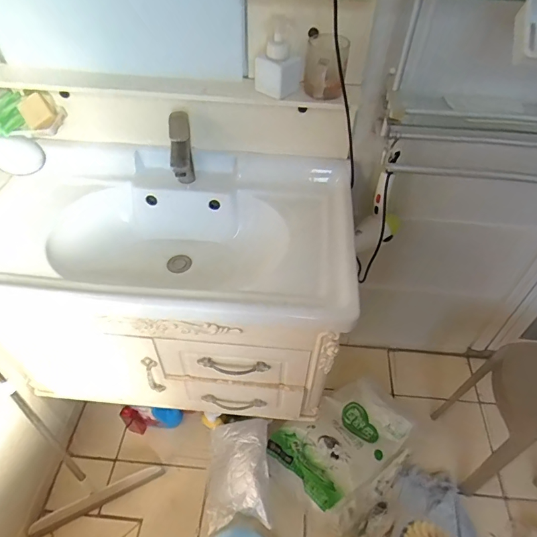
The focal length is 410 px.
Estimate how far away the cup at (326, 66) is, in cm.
79.7
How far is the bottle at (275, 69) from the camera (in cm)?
80.9
